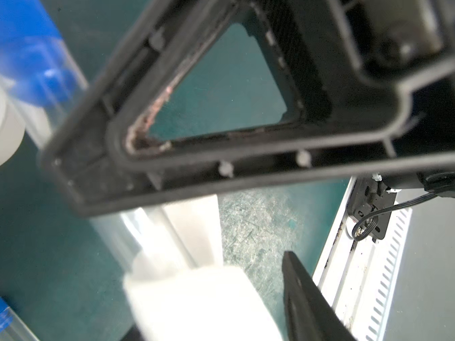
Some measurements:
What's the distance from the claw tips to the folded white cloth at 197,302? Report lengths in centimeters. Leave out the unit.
4.4
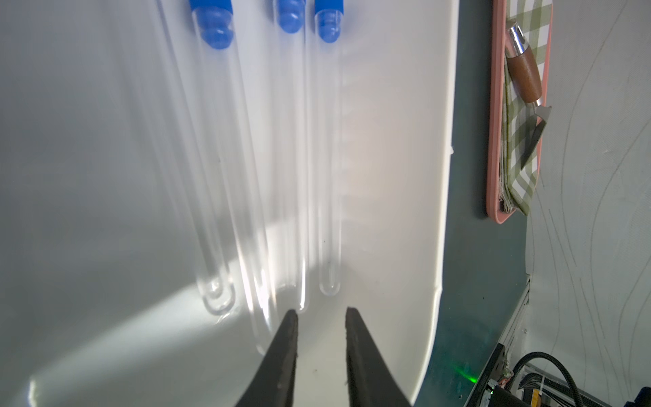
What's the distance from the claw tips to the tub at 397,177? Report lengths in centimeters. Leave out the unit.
7.3
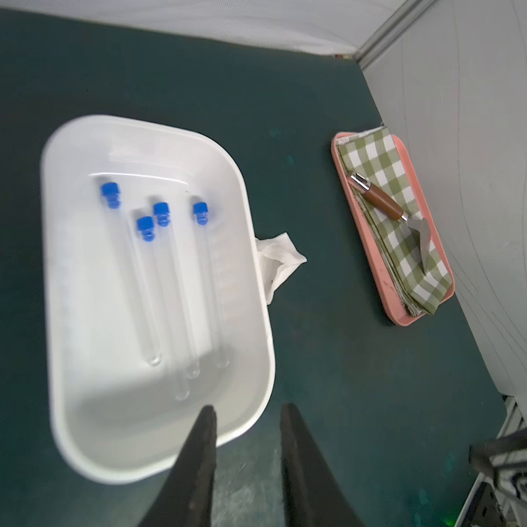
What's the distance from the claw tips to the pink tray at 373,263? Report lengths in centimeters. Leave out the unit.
40.3
